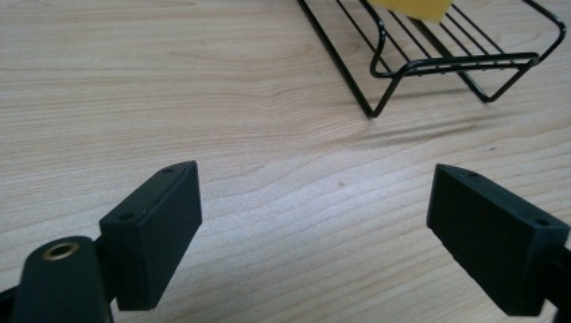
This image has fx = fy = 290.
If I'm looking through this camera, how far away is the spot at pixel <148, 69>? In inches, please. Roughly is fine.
7 inches
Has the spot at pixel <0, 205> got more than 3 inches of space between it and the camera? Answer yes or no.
Yes
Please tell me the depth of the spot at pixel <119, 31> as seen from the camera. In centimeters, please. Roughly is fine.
19 centimeters
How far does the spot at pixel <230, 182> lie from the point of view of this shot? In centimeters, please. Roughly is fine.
14 centimeters
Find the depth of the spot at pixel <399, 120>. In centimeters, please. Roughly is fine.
19 centimeters
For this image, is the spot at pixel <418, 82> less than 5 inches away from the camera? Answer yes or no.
No
